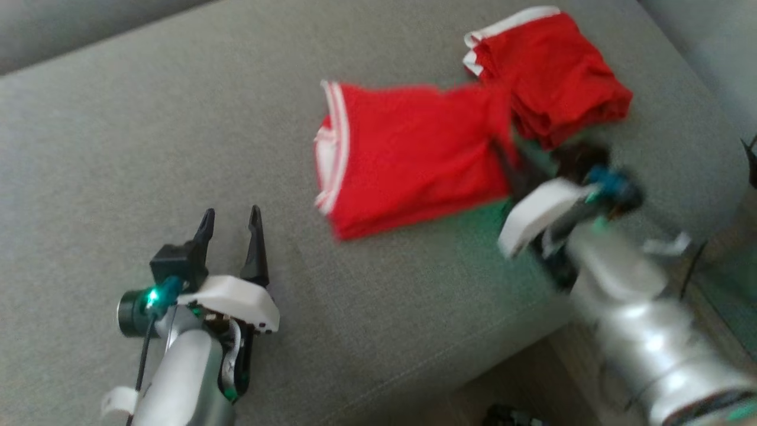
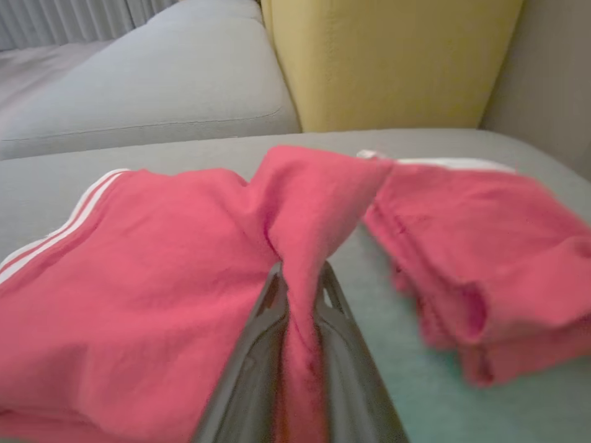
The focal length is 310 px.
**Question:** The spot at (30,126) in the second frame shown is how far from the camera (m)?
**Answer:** 0.530

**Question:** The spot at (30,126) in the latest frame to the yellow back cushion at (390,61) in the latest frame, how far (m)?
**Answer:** 0.603

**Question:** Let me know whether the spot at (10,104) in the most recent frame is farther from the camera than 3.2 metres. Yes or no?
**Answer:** No

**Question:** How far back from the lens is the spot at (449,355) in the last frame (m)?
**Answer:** 0.162

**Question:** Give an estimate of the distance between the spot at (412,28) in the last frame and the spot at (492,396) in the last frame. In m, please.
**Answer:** 0.451

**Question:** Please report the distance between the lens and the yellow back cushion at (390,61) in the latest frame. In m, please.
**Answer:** 0.450

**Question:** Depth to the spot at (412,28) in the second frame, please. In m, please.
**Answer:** 0.426

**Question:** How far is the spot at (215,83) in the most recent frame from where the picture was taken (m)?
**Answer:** 0.628

